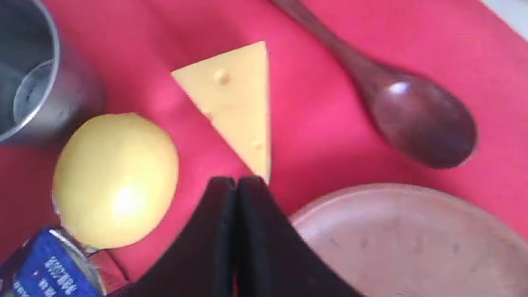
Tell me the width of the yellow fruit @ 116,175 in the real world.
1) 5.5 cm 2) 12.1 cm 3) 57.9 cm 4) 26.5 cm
1) 5.5 cm
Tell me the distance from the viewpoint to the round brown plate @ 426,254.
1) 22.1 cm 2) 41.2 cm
1) 22.1 cm
